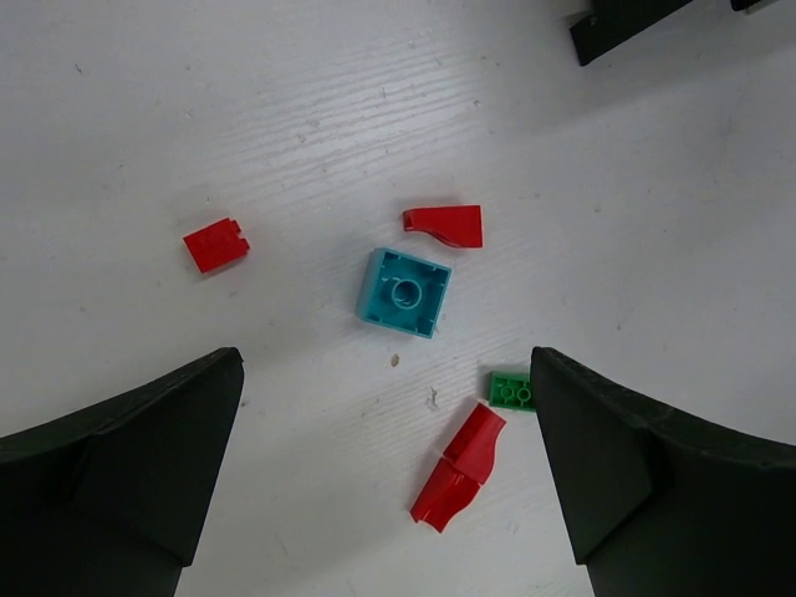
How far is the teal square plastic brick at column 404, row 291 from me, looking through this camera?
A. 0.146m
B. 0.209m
B
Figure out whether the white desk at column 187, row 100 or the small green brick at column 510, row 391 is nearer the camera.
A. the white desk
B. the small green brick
A
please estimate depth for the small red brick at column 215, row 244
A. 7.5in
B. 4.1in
A
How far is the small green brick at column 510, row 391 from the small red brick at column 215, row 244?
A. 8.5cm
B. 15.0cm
B
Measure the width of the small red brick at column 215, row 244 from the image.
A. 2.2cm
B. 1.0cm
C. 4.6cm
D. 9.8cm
A
